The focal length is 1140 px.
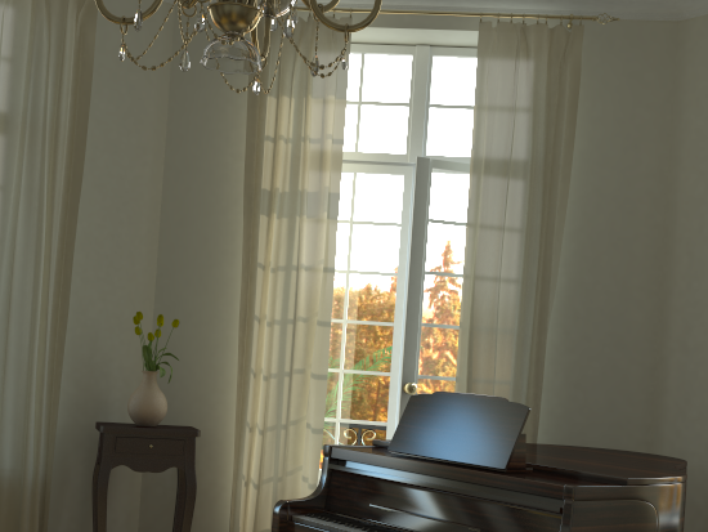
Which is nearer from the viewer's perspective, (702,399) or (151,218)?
(702,399)

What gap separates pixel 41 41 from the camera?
5.95 meters

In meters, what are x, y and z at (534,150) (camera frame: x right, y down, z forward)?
(0.96, -0.61, 6.11)

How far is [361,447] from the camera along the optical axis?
5122 mm

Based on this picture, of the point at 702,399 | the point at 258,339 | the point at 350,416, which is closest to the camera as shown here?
the point at 702,399

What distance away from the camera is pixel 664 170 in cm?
618

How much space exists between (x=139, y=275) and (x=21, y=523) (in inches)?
59.6

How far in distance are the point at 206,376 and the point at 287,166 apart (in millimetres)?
1260

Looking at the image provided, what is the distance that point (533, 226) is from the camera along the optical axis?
606cm

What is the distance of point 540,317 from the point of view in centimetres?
597

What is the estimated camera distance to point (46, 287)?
5.94 meters

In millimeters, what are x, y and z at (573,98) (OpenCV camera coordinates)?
(1164, -882, 6109)

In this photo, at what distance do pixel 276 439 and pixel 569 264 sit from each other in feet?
6.09

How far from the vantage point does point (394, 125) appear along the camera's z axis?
6728mm

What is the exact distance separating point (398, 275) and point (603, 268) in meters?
1.18

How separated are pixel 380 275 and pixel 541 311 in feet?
3.56

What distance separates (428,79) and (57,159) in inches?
84.9

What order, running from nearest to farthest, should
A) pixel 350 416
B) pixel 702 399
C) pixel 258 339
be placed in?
pixel 702 399, pixel 258 339, pixel 350 416

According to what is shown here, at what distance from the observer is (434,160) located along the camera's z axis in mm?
6392

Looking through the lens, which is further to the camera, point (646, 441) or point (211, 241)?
point (211, 241)

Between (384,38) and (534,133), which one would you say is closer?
(534,133)

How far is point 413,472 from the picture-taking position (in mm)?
4598

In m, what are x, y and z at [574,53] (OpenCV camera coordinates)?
(1.17, -1.12, 6.12)
